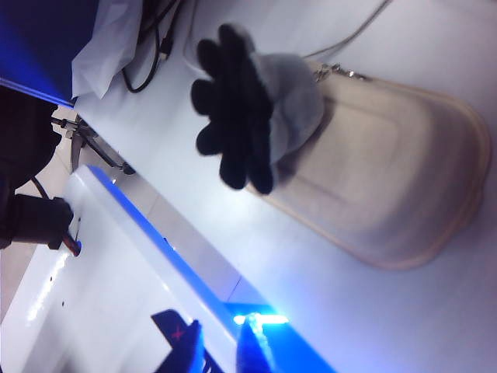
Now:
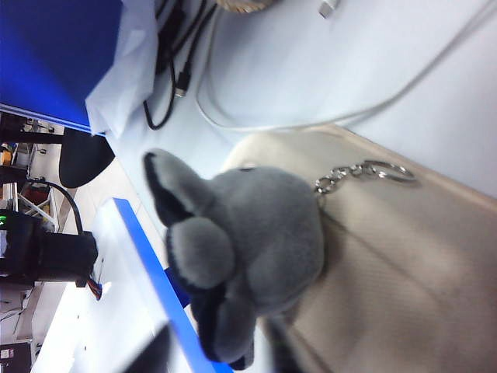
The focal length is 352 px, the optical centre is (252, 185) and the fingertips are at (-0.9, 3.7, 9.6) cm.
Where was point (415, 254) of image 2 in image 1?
[379, 100]
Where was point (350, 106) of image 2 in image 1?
[321, 45]
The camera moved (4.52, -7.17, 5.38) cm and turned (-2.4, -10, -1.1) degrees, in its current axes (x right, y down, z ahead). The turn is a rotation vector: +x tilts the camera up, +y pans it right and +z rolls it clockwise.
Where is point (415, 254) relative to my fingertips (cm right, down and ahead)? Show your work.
In image 1: (379, 100)
Lens distortion: small
Corrected for the turn = (379, 100) rotated by (2.4, 10, 1.1) degrees = (458, 80)
Shift in y = 80 - 254 = -174 px
Pixels from centre = 80 - 185 = -105 px
Depth = (focal length * move down - pixels from centre * move ahead) / shift = (352 * (-7.17) - (-105) * 5.38) / (-174) = (-2523.84 - (-564.9)) / (-174) = -1958.94 / (-174) = 11.3 cm
Right of the camera = (x - centre x) * depth / focal length = (415 - 252) * 11.3 / 352 = 5.2 cm
Down from the camera = (y - centre y) * depth / focal length = (254 - 185) * 11.3 / 352 = 2.2 cm
From the fingertips = (right, down, depth) - fingertips = (5.2, 2.2, 11.3) - (-0.9, 3.7, 9.6) = (6.1, -1.5, 1.7) cm
Between the fingers? no
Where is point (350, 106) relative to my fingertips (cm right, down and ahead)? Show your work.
In image 1: (321, 45)
Lens distortion: small
Corrected for the turn = (321, 45) rotated by (2.4, 10, 1.1) degrees = (393, 22)
Shift in y = 22 - 106 = -84 px
Pixels from centre = 22 - 185 = -163 px
Depth = (focal length * move down - pixels from centre * move ahead) / shift = (352 * (-7.17) - (-163) * 5.38) / (-84) = (-2523.84 - (-876.94)) / (-84) = -1646.9 / (-84) = 19.6 cm
Right of the camera = (x - centre x) * depth / focal length = (350 - 252) * 19.6 / 352 = 5.5 cm
Down from the camera = (y - centre y) * depth / focal length = (106 - 185) * 19.6 / 352 = -4.4 cm
From the fingertips = (right, down, depth) - fingertips = (5.5, -4.4, 19.6) - (-0.9, 3.7, 9.6) = (6.4, -8.1, 10.0) cm
Between the fingers? no
